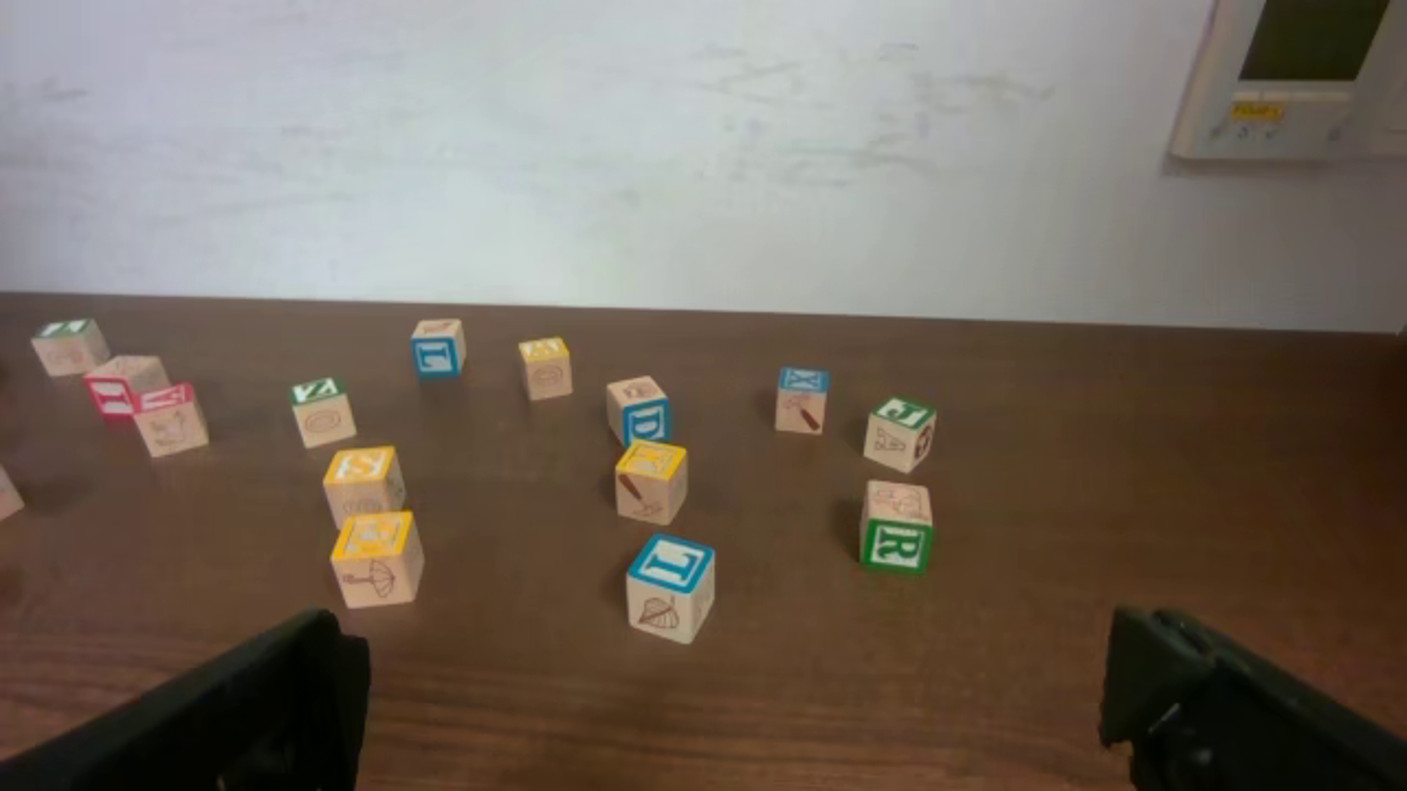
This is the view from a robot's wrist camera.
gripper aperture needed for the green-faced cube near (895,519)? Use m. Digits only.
0.032
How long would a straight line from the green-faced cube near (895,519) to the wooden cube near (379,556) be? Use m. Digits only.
0.237
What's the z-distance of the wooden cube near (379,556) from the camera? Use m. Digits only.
0.314
